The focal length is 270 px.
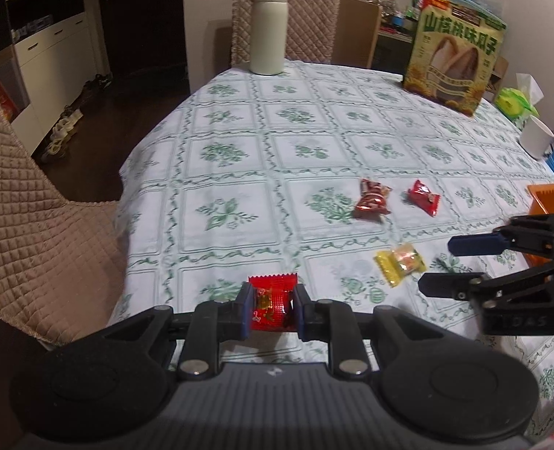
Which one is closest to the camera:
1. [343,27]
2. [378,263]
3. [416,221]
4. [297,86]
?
[378,263]

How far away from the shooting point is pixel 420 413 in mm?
40

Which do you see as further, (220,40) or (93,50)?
(93,50)

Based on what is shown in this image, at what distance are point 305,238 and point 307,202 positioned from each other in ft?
0.14

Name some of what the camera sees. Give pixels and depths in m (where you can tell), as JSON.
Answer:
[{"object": "white bottle", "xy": [267, 32], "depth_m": 0.390}, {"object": "sunflower seed box", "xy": [453, 58], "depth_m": 0.381}, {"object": "white cup", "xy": [537, 136]}, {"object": "red snack packet", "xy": [271, 302], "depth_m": 0.142}]

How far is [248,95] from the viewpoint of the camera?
0.39 meters

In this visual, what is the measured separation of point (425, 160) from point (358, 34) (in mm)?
906

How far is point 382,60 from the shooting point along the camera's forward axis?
0.91m

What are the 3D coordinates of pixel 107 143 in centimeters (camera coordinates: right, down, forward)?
(-110.5, -53.2, 147.0)

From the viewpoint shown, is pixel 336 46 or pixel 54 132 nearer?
pixel 336 46

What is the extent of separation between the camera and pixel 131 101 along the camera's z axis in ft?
5.98

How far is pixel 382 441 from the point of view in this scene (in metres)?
0.04

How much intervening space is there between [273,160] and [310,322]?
219 millimetres

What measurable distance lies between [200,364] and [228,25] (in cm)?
136.4

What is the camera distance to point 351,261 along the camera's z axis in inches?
8.57

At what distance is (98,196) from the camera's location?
3.911 feet

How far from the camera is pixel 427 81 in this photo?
0.45 meters

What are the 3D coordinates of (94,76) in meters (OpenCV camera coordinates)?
(-1.840, -1.497, 1.977)
